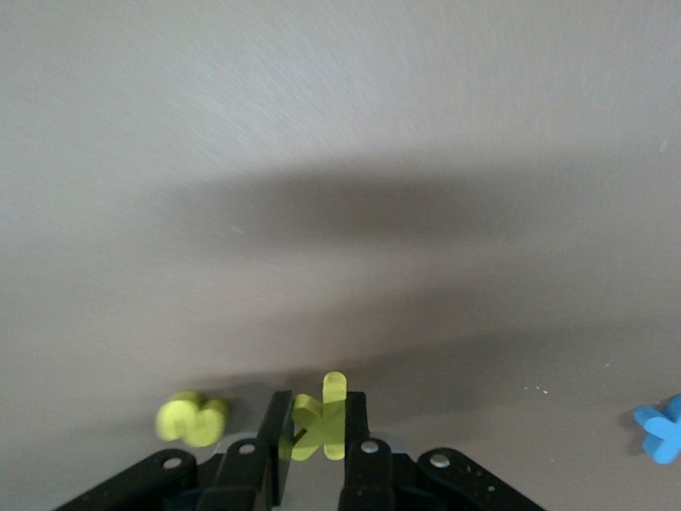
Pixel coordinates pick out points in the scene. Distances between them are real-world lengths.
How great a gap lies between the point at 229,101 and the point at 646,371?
0.198m

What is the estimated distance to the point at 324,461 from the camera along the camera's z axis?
18.1 cm

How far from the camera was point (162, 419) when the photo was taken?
168 millimetres

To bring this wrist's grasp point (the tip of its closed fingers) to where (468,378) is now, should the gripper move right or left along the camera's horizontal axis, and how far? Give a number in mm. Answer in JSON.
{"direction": "right", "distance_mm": 63}

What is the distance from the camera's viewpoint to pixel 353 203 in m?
0.154

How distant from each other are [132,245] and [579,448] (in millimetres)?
207

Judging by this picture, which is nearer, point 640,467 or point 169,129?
point 169,129

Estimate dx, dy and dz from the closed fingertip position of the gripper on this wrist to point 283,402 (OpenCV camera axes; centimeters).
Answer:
(-1.2, -1.0, -1.3)

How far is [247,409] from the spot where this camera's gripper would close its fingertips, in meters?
0.032

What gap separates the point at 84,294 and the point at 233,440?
0.086m

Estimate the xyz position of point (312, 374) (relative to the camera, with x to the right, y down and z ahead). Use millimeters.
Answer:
(-13, 47, 171)

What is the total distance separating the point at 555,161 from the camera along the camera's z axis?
0.151m

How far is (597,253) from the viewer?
15.9 cm

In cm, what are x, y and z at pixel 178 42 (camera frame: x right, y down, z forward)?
(-5.7, -7.5, 14.0)

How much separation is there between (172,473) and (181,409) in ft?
0.217

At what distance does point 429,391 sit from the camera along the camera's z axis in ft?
0.570

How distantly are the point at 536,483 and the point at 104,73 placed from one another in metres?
0.242

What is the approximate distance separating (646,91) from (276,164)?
0.442ft

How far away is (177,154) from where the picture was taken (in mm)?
149

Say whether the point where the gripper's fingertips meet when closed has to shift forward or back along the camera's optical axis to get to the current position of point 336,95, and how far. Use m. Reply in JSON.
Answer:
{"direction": "back", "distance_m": 0.019}

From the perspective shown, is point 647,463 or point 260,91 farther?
point 647,463

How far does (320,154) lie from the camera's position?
0.491 ft

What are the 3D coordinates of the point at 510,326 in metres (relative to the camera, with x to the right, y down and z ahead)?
(0.067, 0.027, 0.166)

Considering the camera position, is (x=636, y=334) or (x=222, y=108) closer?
(x=222, y=108)

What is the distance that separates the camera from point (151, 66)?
142mm
